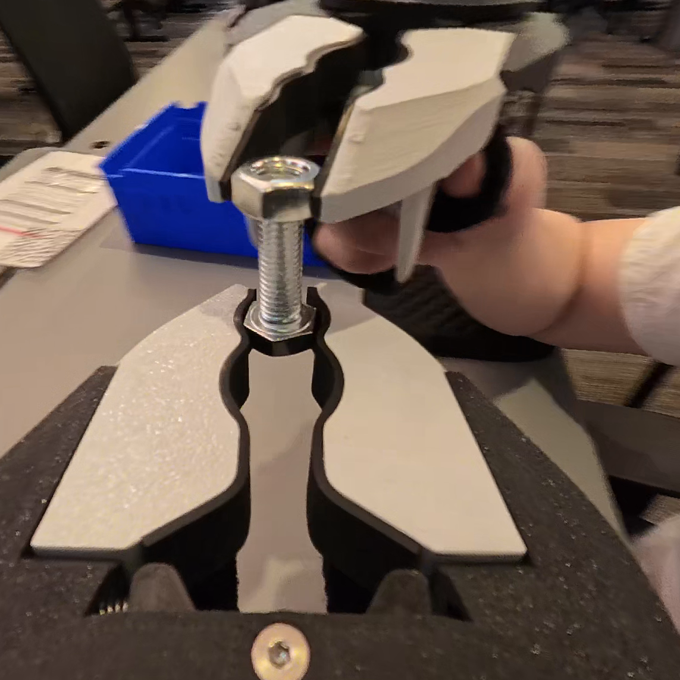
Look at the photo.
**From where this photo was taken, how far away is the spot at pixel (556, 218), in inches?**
about 14.8 in

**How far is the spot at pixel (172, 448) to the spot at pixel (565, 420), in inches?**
about 15.8 in

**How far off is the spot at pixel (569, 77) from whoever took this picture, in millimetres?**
about 3193 mm

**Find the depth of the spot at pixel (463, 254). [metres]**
about 0.317 m

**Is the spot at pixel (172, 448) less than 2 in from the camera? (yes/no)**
no

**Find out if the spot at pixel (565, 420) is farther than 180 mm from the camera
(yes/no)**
yes

